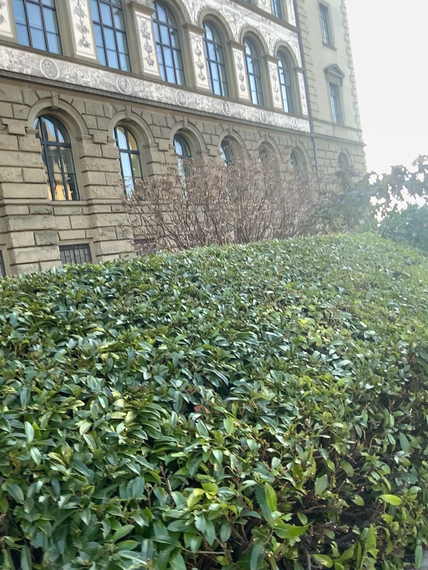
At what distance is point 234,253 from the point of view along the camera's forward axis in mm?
3176

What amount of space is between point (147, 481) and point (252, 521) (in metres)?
0.34

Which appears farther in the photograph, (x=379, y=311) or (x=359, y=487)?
(x=379, y=311)

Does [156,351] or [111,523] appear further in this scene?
[156,351]

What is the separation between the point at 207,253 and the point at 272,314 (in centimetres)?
90

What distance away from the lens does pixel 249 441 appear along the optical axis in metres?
1.56

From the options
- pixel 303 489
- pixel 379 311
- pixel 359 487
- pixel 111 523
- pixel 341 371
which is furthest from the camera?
pixel 379 311

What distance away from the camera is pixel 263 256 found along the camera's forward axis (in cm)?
320

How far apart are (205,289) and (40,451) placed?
1.29 metres

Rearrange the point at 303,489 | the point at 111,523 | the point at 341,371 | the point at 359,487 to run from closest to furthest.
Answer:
the point at 111,523
the point at 303,489
the point at 359,487
the point at 341,371

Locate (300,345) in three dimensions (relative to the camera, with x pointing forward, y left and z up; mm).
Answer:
(2254, -419, -317)

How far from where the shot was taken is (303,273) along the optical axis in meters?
3.10

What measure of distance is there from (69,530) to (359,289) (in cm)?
237

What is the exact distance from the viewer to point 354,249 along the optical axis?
3.94 m

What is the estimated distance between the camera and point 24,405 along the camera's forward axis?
1.51 m

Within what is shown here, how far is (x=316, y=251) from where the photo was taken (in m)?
3.65

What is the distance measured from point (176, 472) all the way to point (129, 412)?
10.6 inches

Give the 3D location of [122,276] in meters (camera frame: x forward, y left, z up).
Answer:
(2.45, 0.47, 0.01)

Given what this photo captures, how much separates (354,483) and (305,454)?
37 cm

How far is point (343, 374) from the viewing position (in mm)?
2066

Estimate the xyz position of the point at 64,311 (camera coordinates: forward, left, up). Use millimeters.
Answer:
(2039, 639, -142)

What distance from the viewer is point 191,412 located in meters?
1.70

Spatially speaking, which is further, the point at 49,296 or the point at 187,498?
the point at 49,296
